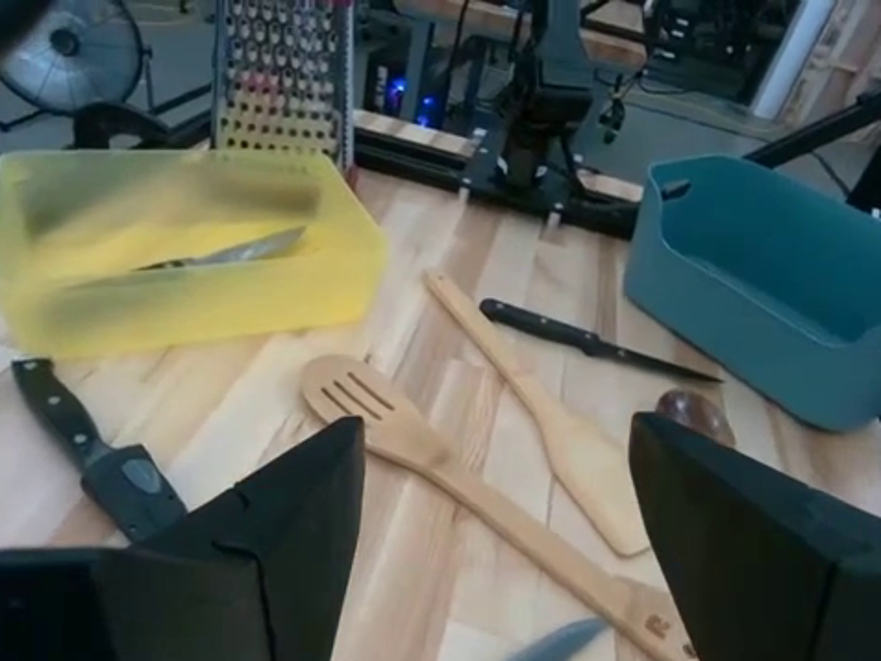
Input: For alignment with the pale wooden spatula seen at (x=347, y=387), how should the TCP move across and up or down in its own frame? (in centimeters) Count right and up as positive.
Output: (-8.4, -11.9)
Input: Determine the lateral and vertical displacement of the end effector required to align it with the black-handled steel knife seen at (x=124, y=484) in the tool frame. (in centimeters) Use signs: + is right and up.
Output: (-18.5, -12.5)
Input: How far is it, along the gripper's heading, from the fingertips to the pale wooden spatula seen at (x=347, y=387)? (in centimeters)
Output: 28.4
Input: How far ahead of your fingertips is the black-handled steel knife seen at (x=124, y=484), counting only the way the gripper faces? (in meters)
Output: 0.174
